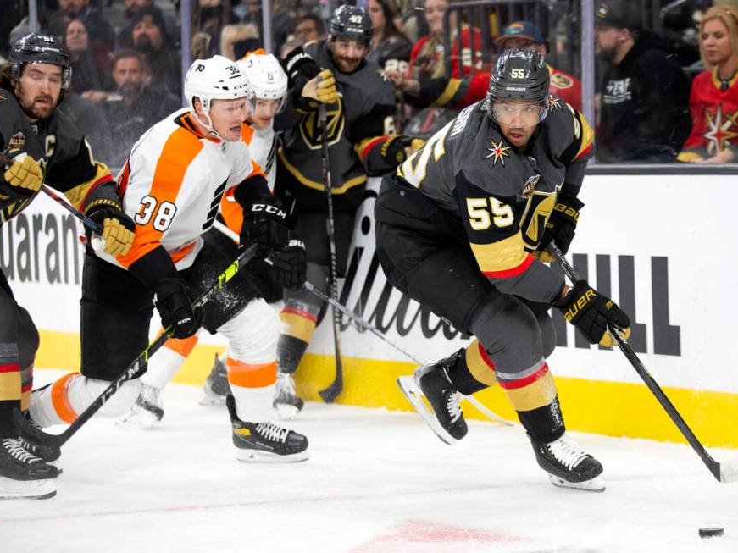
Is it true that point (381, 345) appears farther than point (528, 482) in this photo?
Yes

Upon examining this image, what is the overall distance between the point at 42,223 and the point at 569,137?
18.4ft

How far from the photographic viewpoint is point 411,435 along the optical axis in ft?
29.5

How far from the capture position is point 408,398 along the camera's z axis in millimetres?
8156

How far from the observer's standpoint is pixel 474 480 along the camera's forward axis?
759cm

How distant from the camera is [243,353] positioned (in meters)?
8.05

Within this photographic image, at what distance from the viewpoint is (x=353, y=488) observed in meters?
7.48

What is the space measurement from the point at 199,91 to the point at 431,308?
37.1 inches

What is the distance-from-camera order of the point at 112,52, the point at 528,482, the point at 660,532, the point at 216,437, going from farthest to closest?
1. the point at 112,52
2. the point at 216,437
3. the point at 528,482
4. the point at 660,532

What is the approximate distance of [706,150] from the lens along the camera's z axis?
8176 mm

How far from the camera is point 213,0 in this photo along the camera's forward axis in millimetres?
11377

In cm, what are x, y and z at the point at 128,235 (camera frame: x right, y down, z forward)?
(-68, -12, 730)

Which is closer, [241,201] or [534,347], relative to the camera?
[534,347]

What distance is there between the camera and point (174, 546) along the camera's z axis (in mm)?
6283

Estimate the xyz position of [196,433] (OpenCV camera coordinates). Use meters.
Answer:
(-0.62, 0.57, 9.34)

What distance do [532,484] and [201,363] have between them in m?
4.06

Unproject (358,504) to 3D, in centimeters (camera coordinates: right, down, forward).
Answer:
(-3, 63, 707)

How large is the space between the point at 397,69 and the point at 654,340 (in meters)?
2.29

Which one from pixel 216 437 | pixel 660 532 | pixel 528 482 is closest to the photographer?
pixel 660 532

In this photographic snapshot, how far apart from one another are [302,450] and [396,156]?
1.71 metres

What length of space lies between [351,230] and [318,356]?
66 cm

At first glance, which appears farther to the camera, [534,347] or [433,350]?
[433,350]

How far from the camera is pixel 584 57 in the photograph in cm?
886
